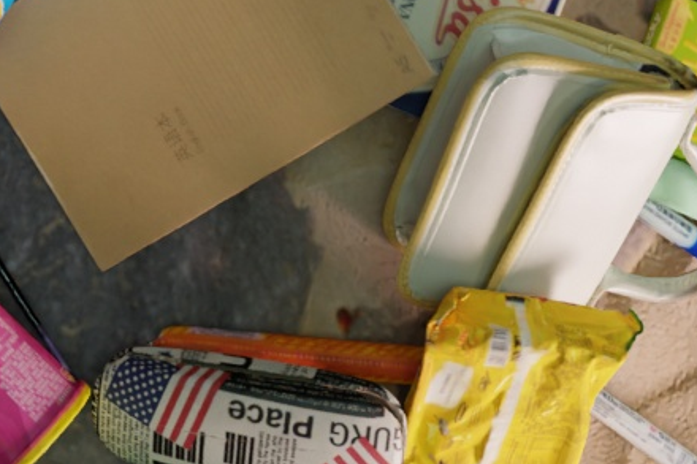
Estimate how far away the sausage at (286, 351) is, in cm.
77.9
